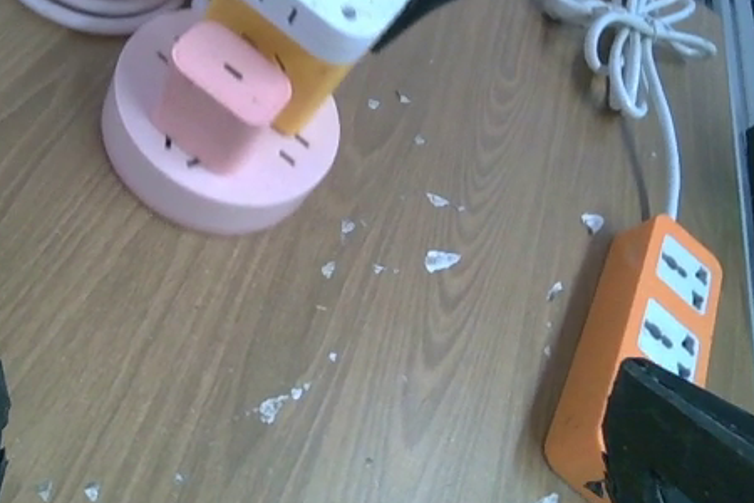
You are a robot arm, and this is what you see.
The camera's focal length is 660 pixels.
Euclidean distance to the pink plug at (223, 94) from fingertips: 14 centimeters
